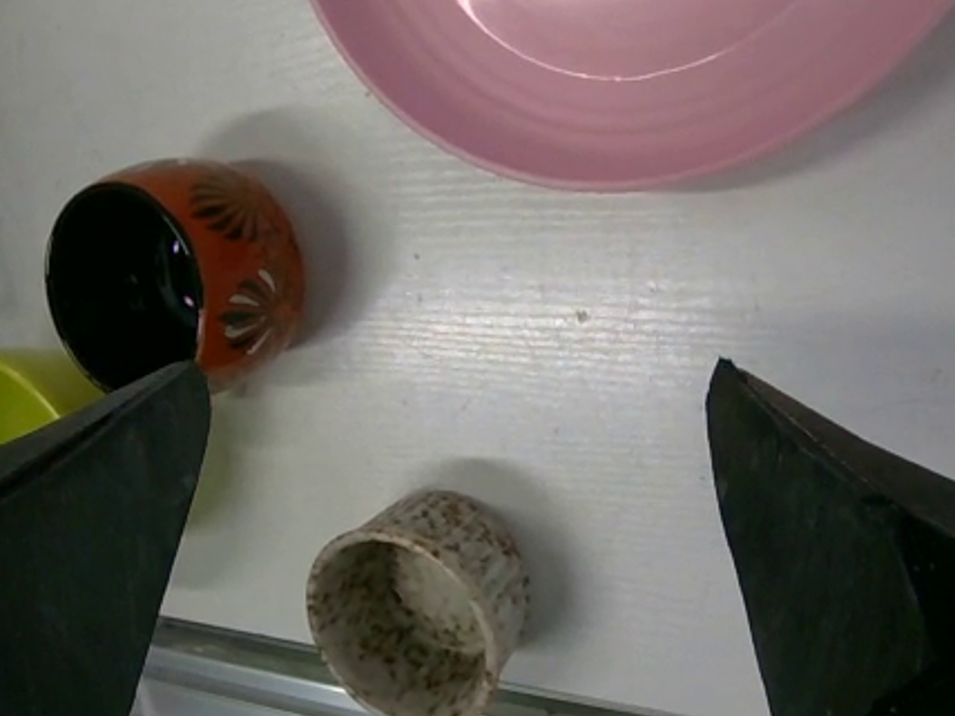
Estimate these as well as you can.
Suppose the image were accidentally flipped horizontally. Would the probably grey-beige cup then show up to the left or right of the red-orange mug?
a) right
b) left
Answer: b) left
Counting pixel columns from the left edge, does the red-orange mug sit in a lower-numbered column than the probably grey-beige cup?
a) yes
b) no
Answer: a) yes
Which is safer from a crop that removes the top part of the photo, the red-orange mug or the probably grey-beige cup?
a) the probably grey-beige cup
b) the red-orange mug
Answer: a) the probably grey-beige cup
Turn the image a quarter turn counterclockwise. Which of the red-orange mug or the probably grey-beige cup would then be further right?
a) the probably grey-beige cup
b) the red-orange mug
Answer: a) the probably grey-beige cup
